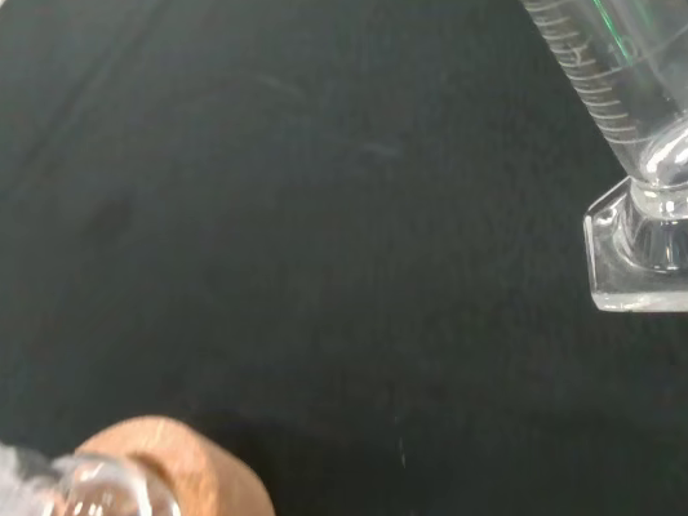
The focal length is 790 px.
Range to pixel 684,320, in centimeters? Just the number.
20.2
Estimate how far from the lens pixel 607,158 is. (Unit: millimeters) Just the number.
245
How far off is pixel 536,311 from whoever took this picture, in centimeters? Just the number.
22.5
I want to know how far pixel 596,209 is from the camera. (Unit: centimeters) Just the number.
23.3
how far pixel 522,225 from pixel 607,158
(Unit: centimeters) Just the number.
3.3
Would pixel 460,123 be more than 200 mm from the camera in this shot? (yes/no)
yes
